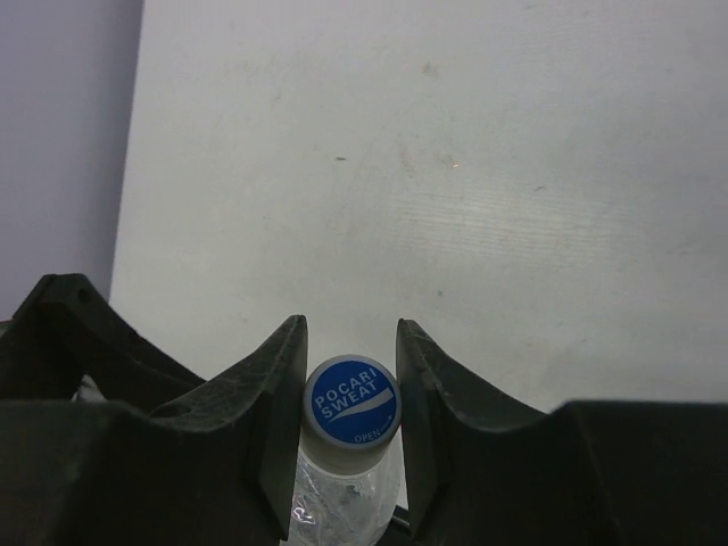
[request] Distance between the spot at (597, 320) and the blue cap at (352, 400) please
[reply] approximately 320 mm
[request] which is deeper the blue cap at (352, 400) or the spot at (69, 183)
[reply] the spot at (69, 183)
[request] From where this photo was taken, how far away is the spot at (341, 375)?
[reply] approximately 120 mm
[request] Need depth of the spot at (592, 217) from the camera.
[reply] approximately 372 mm
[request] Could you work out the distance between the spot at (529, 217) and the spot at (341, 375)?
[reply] approximately 326 mm
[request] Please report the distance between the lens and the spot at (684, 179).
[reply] approximately 342 mm
